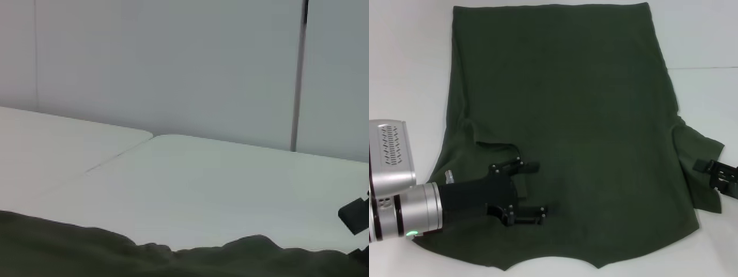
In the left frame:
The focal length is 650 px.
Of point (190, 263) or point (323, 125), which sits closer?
point (190, 263)

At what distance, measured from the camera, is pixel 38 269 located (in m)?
0.491

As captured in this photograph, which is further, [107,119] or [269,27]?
[107,119]

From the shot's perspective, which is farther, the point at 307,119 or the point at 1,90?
the point at 1,90

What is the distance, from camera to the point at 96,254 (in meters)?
0.507

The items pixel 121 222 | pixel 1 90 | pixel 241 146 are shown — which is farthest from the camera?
pixel 1 90

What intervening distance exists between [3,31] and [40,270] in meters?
0.543

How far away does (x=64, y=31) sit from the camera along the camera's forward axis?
0.911 m

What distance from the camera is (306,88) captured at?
0.798m

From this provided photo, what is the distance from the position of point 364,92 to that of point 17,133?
0.437 metres

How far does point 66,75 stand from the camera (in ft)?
3.048

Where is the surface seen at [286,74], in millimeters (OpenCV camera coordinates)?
(126, -80, 803)

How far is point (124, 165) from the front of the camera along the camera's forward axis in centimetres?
74.0

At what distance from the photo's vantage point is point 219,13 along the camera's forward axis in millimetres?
817

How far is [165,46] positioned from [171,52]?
11 mm

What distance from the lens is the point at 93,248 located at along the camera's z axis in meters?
0.515

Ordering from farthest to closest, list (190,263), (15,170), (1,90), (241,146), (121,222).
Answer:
(1,90) → (241,146) → (15,170) → (121,222) → (190,263)

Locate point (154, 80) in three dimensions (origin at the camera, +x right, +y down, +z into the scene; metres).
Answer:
(-0.040, -0.078, 0.878)

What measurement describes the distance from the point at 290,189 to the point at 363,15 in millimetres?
231

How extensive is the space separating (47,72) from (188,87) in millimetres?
215

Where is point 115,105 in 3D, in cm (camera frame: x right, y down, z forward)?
(-9.5, -4.6, 91.1)

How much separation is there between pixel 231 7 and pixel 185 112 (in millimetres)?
155

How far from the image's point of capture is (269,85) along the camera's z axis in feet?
2.674
